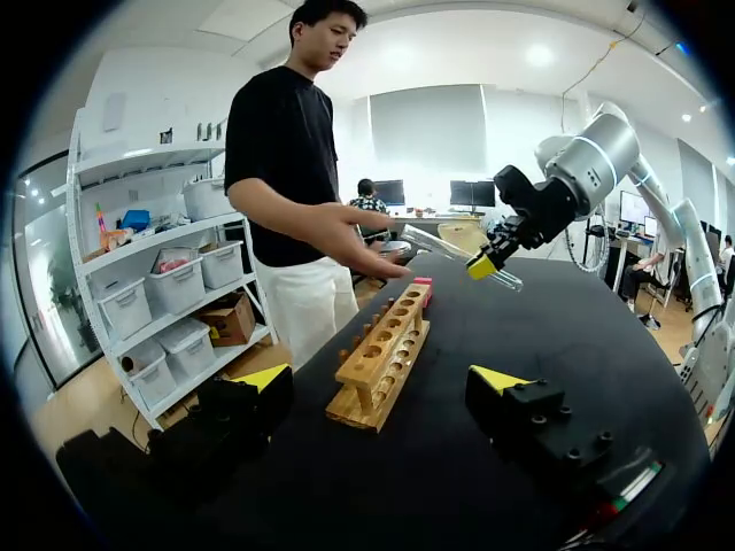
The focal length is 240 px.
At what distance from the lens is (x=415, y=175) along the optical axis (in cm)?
274.4

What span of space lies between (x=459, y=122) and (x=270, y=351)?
3.010m

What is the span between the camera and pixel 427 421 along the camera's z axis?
241 mm

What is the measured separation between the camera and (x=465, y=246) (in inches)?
74.73

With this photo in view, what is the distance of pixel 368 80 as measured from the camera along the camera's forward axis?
215.4 cm

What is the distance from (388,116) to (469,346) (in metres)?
3.109

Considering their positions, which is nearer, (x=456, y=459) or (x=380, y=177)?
(x=456, y=459)

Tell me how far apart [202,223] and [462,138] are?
2.685m

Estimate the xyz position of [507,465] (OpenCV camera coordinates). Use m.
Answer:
(0.129, 0.186, 0.164)

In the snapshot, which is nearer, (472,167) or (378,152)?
(472,167)

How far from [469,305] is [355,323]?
248 mm

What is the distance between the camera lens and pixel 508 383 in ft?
0.273

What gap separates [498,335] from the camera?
0.388m

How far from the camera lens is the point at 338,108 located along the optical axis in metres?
2.518

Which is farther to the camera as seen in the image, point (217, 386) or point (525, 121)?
point (525, 121)

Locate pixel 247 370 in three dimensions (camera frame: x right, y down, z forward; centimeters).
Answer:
(-88.7, 60.7, 138.5)

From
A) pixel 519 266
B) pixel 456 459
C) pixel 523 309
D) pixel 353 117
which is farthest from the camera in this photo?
pixel 353 117

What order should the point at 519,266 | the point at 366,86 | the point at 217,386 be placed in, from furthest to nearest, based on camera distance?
the point at 366,86 → the point at 519,266 → the point at 217,386

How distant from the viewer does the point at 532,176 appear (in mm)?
2163

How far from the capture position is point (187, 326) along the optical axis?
1129 mm

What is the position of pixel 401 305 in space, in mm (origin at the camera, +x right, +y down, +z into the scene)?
(33, 37, 347)

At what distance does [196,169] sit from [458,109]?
2730 millimetres

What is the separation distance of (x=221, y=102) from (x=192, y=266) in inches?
59.36
